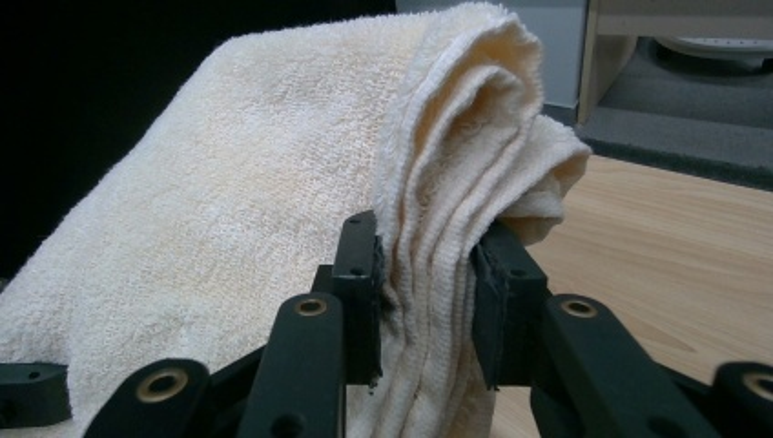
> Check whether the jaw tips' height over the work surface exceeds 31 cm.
No.
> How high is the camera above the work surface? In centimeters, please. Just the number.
29.4
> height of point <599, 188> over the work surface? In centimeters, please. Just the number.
0.0
